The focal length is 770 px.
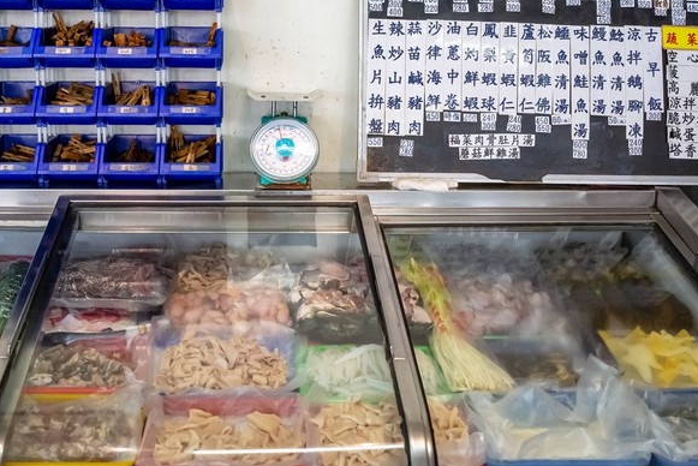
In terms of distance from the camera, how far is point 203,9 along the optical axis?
8.92ft

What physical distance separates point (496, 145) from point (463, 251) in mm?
485

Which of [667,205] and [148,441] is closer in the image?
[148,441]

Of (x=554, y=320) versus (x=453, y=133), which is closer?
(x=554, y=320)

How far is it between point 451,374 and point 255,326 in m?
0.57

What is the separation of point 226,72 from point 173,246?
80 cm

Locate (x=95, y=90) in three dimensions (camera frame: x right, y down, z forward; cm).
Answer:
(-90, -50, 263)

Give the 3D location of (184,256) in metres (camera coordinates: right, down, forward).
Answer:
(-0.55, 0.08, 2.54)

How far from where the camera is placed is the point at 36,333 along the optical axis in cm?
207

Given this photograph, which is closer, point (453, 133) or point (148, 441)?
point (148, 441)

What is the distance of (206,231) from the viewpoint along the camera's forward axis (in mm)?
2547

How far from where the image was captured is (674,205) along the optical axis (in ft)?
8.92

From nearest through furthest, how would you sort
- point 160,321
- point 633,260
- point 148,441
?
point 148,441 < point 160,321 < point 633,260

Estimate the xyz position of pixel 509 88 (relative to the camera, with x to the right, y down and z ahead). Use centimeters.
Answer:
(60, -55, 291)

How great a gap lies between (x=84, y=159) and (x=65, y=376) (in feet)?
3.11

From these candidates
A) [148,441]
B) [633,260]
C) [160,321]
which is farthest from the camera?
[633,260]

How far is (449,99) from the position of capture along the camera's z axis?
288 cm

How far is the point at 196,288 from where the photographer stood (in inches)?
94.9

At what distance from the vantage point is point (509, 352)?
2.33 metres

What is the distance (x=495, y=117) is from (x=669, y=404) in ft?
3.94

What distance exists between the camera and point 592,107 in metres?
2.96

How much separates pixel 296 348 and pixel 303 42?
1312 mm

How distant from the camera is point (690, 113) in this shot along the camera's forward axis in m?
3.01
